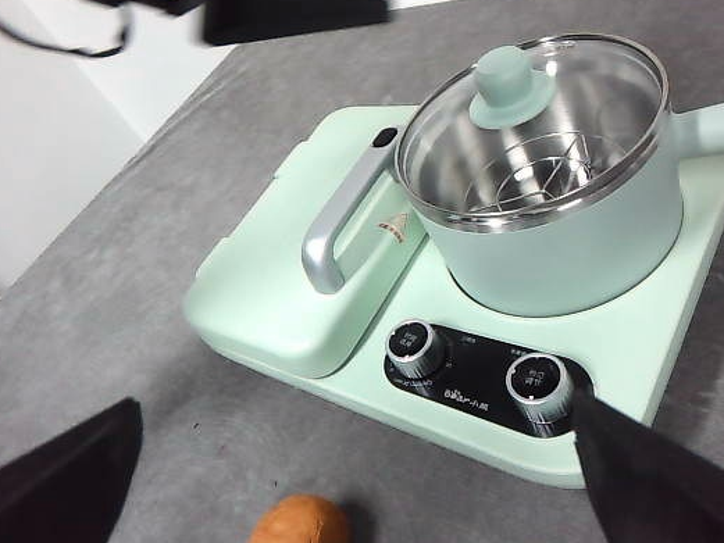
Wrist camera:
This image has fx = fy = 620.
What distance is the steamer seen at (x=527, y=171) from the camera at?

0.389 meters

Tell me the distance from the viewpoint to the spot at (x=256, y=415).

0.515 meters

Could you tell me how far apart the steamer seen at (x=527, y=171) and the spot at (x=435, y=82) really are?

0.369 meters

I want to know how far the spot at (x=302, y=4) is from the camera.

0.297 meters

